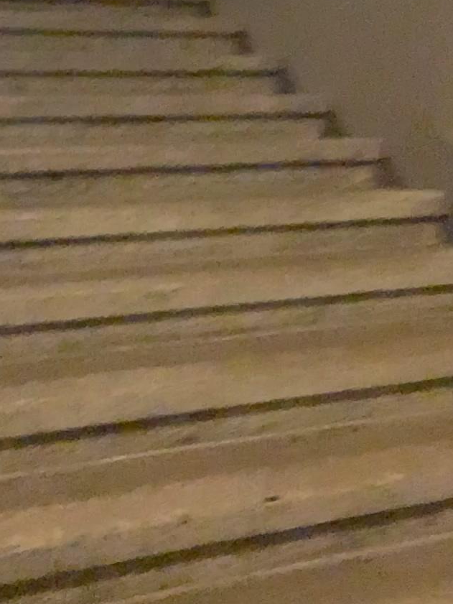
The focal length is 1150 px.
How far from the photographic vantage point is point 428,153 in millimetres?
3598

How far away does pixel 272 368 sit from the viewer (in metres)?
2.73

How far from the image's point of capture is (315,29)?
4036 millimetres

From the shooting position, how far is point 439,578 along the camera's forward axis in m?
2.26

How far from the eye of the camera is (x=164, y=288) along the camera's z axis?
296 cm

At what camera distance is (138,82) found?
399cm

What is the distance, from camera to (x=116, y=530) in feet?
7.09

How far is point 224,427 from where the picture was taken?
8.41 ft
